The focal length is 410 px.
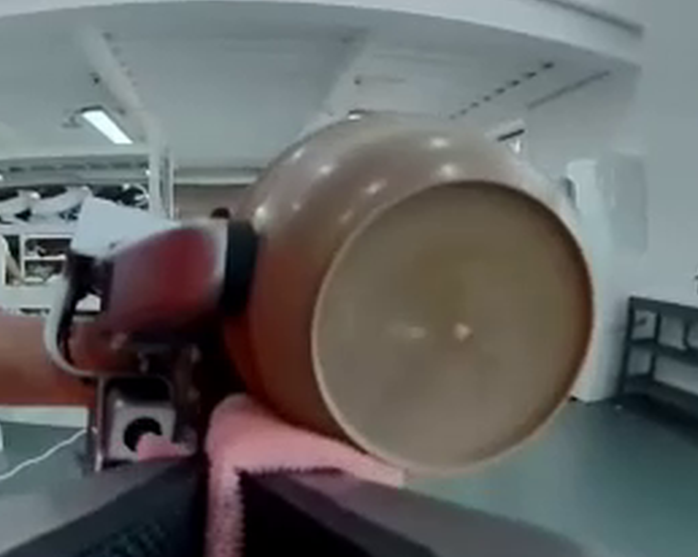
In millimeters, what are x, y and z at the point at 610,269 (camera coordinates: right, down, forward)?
(1724, -45, 2617)

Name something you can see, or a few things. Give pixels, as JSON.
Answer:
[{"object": "bowl", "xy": [426, 287]}]

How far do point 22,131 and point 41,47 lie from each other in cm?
199.8

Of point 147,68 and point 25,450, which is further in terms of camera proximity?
point 147,68

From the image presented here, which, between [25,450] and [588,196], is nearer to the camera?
[25,450]

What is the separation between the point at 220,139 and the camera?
4906mm

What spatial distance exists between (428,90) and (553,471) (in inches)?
132.27

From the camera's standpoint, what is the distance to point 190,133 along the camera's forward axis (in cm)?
461.4

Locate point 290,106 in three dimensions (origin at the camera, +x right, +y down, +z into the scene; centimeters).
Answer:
(-55.4, -181.1, 405.8)

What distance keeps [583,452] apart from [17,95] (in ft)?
16.406

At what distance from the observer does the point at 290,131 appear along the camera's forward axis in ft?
15.909

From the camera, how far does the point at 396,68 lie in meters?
3.298

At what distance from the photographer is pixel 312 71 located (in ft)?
10.768

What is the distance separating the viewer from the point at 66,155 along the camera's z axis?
185.3 cm

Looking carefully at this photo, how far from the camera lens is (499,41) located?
2.400 metres

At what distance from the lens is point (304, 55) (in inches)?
117.16

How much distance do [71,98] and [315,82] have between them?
2.349 m
